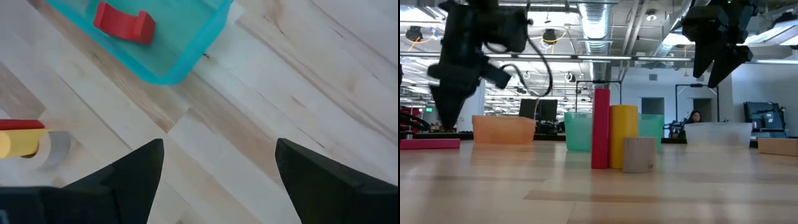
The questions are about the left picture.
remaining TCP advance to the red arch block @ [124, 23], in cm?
Close to 16.4 centimeters.
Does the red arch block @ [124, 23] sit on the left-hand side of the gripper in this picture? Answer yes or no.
Yes
